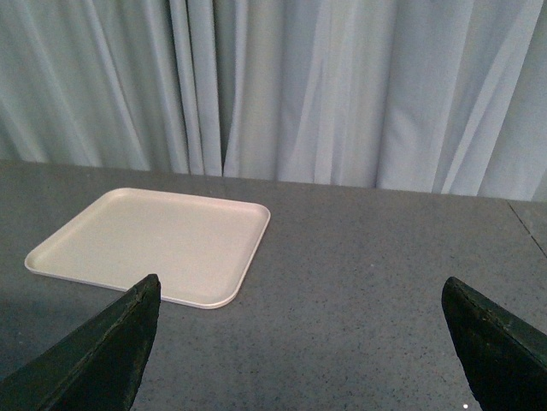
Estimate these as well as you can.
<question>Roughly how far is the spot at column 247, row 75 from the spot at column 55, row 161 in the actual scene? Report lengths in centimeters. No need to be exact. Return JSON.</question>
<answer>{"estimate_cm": 52}</answer>
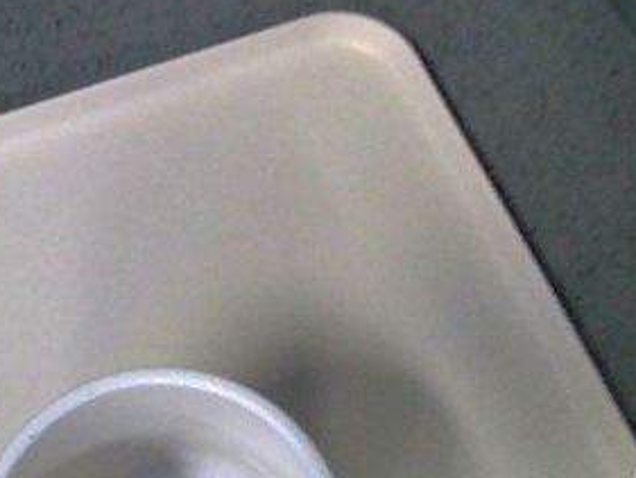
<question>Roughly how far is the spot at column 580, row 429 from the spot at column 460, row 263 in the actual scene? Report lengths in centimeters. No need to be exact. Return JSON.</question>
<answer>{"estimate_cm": 7}</answer>
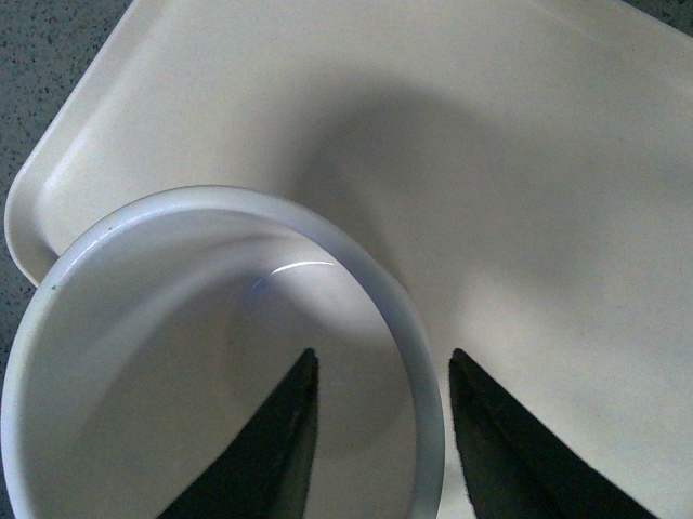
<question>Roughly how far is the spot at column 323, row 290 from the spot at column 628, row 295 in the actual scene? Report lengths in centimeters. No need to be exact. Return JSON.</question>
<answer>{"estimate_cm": 11}</answer>
